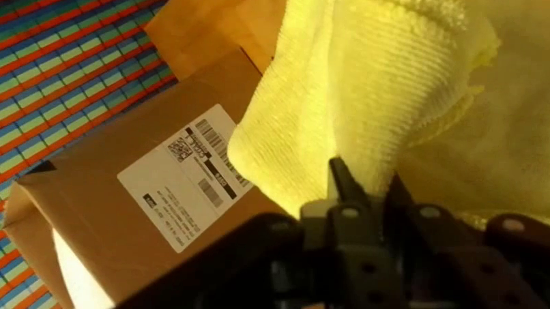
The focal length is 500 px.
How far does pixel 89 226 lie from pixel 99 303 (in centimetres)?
14.5

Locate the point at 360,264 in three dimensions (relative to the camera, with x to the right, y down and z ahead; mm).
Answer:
(17, 21, 100)

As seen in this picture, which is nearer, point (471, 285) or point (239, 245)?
point (471, 285)

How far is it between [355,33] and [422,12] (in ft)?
0.07

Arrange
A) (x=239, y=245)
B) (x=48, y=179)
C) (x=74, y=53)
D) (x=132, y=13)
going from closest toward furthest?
(x=239, y=245) < (x=48, y=179) < (x=74, y=53) < (x=132, y=13)

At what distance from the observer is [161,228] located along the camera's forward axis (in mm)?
511

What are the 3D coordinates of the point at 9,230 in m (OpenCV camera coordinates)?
(-0.352, 0.100, 0.667)

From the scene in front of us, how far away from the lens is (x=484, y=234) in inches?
4.90

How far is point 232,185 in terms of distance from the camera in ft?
1.86

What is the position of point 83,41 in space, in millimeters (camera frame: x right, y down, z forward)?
(-366, -217, 942)

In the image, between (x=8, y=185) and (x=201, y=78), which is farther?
(x=8, y=185)

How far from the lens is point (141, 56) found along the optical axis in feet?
3.29

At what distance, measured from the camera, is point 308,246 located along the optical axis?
4.84 inches

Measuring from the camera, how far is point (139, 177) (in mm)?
513

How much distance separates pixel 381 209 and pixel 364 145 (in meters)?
0.02

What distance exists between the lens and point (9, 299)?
32.15 inches

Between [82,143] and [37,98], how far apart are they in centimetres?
46.3

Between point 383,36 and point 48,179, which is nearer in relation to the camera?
point 383,36

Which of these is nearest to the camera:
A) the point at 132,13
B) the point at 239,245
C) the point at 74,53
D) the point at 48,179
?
the point at 239,245

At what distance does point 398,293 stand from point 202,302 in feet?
0.12

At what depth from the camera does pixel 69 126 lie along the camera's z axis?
905mm

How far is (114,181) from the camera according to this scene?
19.64 inches
